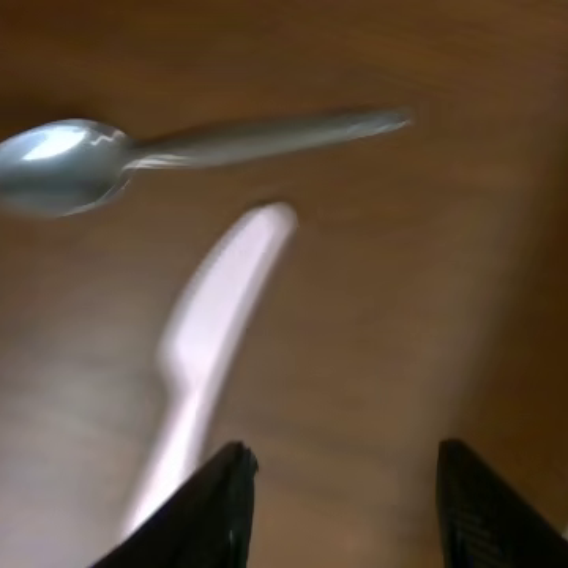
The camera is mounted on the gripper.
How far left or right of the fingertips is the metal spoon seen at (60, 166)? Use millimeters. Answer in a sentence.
To line the gripper up with the metal spoon seen at (60, 166), it needs to move 98 millimeters left.
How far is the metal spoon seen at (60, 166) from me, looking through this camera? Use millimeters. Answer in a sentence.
The depth of the metal spoon seen at (60, 166) is 174 millimeters.
